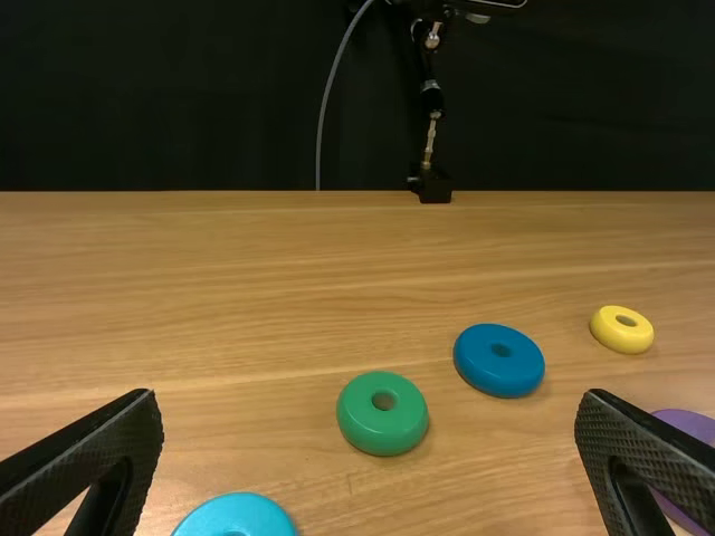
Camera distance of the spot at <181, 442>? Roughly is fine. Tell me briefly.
It's 26 cm away.

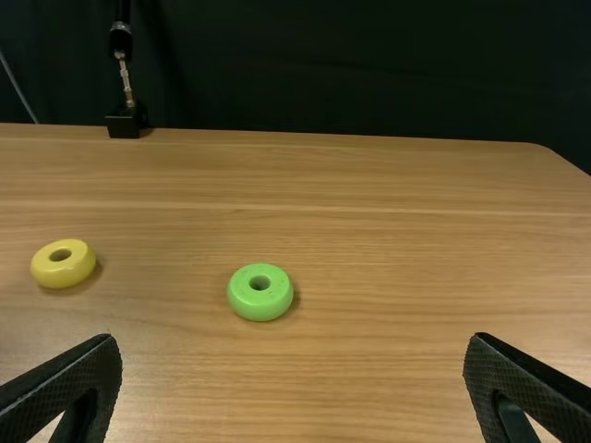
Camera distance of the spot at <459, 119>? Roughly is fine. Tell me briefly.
It's 65 cm away.

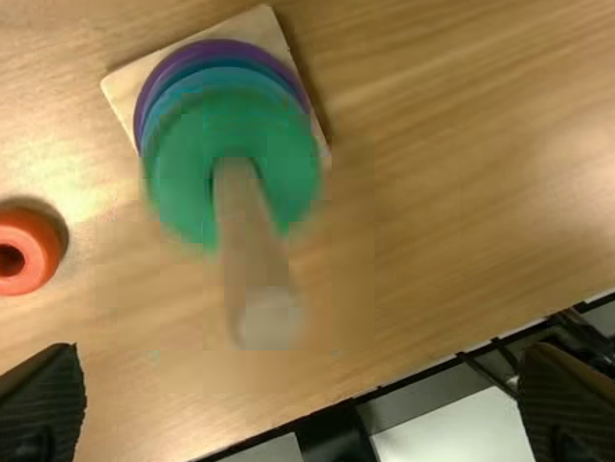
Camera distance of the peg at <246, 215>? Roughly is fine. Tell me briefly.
It's 13 cm away.

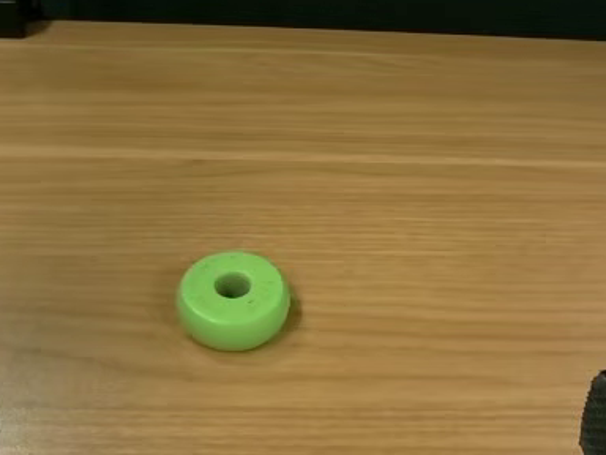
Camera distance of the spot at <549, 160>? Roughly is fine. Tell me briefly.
It's 43 cm away.

